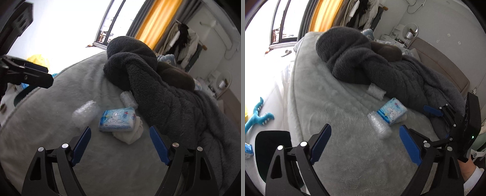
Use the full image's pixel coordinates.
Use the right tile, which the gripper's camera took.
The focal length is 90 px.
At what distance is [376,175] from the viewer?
12.8cm

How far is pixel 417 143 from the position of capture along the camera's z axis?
2.83 inches

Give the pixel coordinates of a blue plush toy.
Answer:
[257, 117]

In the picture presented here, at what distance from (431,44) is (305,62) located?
2.320 meters

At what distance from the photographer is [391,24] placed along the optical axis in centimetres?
179.6

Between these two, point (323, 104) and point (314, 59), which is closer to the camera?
point (323, 104)

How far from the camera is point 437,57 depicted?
1274mm

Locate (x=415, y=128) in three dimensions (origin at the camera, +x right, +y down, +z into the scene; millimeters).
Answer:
(177, 99, 279)

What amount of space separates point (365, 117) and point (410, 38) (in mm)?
2287

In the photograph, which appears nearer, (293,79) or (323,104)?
(323,104)

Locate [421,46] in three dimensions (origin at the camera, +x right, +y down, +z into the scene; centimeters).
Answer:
(124.0, -116.4, 147.5)

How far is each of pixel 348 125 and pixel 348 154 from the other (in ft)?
0.205

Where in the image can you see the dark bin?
[272, 149]

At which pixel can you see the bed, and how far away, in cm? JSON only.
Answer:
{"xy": [338, 108], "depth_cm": 20.9}

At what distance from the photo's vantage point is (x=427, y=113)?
36.9 centimetres

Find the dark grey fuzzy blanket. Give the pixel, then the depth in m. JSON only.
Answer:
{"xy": [380, 66], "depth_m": 0.270}

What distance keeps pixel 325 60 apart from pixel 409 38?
7.175ft

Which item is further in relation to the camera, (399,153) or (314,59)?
(314,59)

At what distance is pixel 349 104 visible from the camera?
23.6 cm

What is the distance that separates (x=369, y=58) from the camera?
9.96 inches

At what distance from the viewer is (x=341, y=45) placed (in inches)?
10.44
